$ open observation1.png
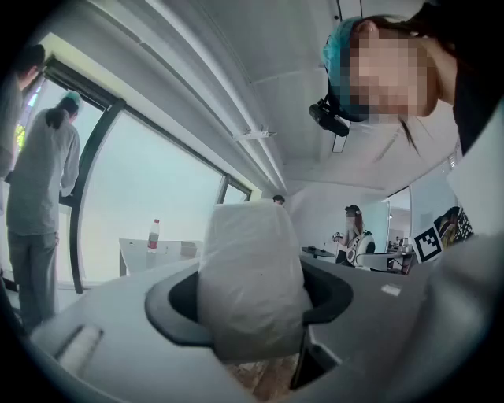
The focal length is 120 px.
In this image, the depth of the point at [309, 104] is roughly 5 feet.
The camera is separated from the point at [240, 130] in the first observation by 4 feet.
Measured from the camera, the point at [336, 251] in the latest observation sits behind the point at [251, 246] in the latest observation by 8 feet.
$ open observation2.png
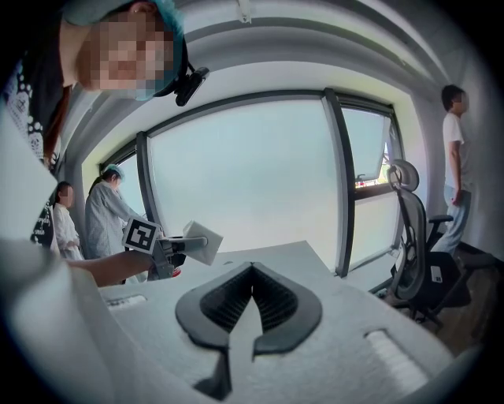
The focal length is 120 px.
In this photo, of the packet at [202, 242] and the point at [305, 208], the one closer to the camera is the packet at [202, 242].
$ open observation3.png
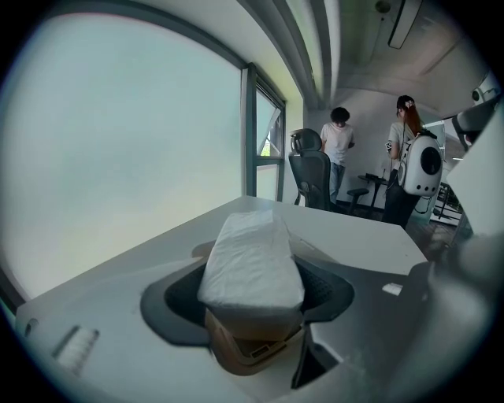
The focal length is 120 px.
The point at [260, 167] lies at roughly 4 feet from the camera.
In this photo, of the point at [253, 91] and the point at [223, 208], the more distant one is the point at [253, 91].
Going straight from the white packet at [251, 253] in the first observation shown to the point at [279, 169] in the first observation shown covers 7 feet.
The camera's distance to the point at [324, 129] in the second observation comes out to 3 feet.
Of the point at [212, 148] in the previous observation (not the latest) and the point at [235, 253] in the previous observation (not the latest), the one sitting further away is the point at [212, 148] in the previous observation (not the latest).
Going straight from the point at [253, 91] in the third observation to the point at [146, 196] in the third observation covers 4 feet.
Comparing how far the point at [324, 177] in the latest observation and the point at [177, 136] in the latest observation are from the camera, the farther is the point at [324, 177] in the latest observation.
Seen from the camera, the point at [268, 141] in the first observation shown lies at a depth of 4 feet.
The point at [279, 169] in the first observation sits 7 feet from the camera.
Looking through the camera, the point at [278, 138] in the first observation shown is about 9 feet away.
